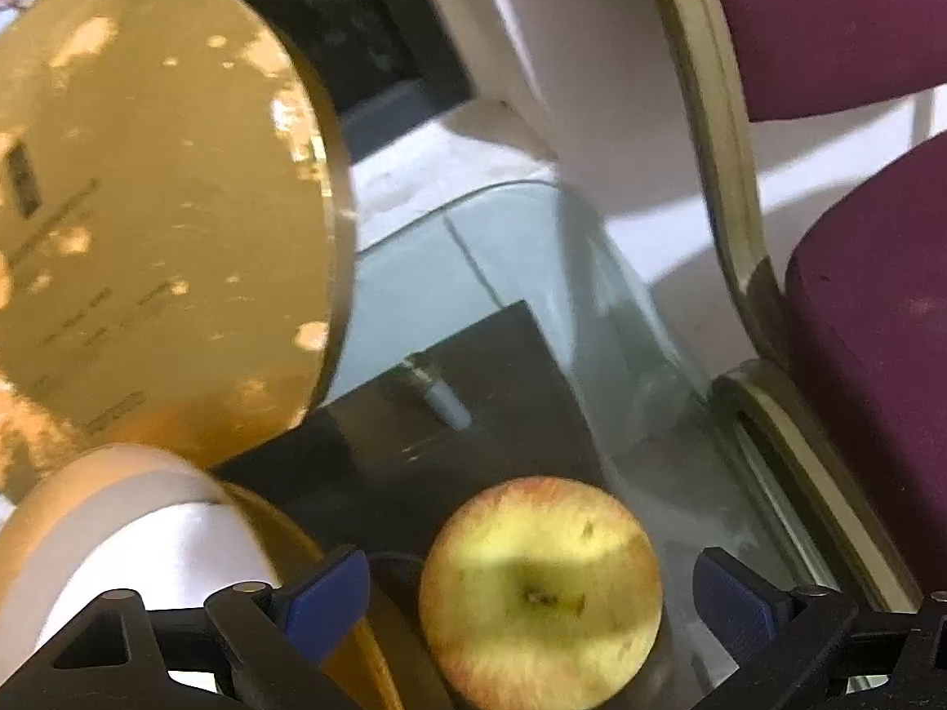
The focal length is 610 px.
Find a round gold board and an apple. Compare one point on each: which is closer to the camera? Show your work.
Round gold board: at (134, 229), depth ≈ 25.9 cm
Apple: at (542, 587), depth ≈ 16.2 cm
Compare the depths: 16.2 < 25.9
Answer: apple
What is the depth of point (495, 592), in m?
0.17
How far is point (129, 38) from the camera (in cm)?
22.0
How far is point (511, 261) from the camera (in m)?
0.39
